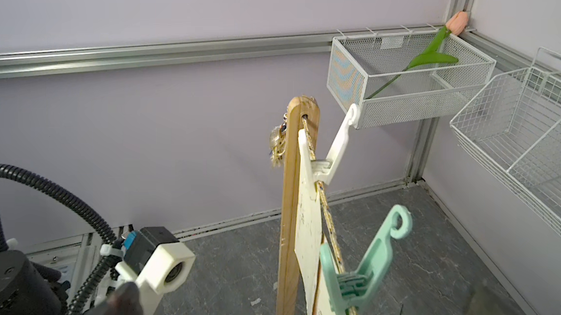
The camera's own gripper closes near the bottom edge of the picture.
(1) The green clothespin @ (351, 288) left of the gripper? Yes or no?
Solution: no
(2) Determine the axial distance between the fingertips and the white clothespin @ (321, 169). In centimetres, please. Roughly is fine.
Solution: 14
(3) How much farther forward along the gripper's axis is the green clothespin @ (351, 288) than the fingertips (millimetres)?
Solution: 53
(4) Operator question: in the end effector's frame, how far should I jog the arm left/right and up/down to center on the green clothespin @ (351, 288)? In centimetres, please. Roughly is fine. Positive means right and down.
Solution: [3, 6]
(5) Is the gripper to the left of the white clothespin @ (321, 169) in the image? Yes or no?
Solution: yes
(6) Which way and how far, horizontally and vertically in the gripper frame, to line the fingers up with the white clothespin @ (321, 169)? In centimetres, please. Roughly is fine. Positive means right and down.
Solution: [1, 5]
